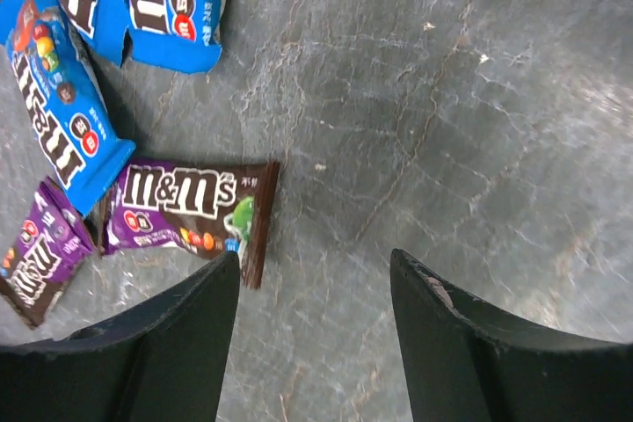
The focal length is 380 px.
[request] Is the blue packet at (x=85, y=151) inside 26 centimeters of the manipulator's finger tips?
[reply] Yes.
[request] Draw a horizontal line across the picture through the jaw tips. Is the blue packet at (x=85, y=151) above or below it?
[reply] Above.
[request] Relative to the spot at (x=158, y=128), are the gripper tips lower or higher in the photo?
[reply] Lower.
